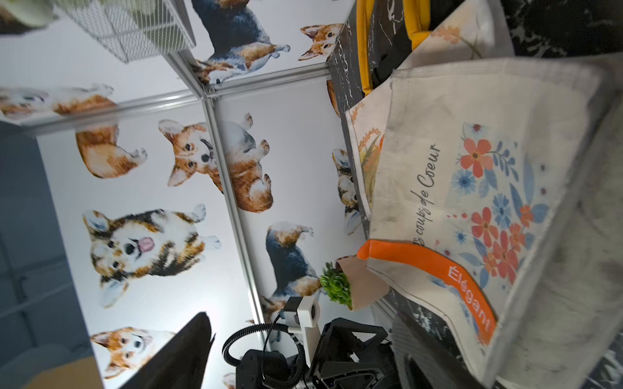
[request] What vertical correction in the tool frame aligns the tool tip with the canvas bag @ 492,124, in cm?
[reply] 5.5 cm up
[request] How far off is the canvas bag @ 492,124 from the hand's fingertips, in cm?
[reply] 22.5 cm
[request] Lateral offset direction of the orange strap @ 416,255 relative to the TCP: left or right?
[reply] Right
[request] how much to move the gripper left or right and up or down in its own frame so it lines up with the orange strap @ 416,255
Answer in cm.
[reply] 17.0 cm to the right, 13.4 cm down
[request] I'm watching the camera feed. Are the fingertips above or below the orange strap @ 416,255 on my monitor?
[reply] Below
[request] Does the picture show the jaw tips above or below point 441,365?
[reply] Above
